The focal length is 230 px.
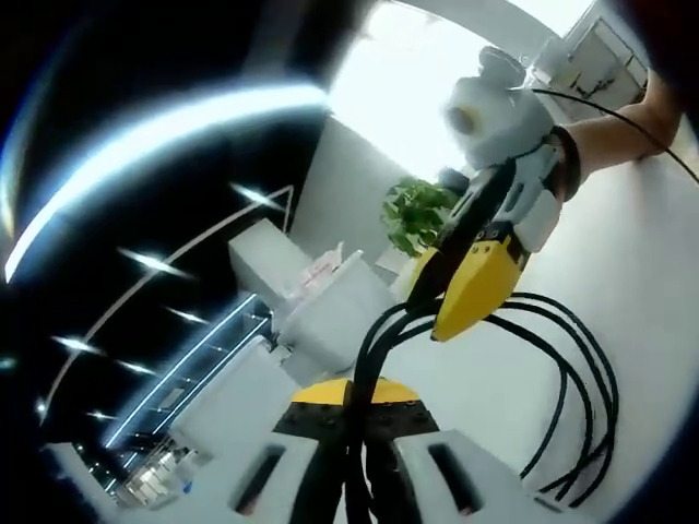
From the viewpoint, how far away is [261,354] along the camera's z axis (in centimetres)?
58.6

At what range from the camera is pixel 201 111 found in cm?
126.4

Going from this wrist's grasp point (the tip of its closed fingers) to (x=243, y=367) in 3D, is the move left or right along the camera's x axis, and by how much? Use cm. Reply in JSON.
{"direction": "left", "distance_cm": 31.5}

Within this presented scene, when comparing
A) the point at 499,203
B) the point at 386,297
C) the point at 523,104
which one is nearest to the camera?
the point at 523,104

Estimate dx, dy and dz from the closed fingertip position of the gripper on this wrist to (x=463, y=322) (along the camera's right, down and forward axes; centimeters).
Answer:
(5.8, -2.1, -1.4)

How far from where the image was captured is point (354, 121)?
7.885ft

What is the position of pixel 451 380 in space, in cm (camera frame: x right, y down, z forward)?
(11.3, 13.7, 23.7)

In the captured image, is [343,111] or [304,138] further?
[304,138]

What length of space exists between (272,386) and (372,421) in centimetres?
62.2

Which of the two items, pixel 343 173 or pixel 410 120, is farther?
pixel 343 173

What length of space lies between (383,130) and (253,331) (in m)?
4.874

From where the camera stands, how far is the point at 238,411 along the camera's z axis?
1.563ft

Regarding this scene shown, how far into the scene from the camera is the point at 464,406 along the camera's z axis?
7.14 inches

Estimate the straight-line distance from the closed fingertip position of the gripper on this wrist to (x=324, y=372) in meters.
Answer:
0.781

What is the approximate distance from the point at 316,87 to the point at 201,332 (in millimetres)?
4773

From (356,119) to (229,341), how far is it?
198.65 inches

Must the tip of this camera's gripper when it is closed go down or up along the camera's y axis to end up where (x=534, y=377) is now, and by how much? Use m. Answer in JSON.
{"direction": "down", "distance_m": 0.042}

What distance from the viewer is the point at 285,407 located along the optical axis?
0.550 m

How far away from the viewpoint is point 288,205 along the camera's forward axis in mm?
3653

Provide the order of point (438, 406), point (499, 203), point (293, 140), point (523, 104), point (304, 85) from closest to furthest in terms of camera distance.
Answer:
1. point (523, 104)
2. point (499, 203)
3. point (438, 406)
4. point (304, 85)
5. point (293, 140)

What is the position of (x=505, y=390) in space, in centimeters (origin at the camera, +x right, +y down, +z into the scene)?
(13.1, 11.1, 15.3)

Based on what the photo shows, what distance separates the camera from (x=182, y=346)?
11.503 ft

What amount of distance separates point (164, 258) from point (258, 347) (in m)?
2.514

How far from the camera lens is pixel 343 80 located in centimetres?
208.4

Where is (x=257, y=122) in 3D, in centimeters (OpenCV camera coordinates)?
(-112.7, -160.3, 202.9)

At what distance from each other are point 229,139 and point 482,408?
2.757 m
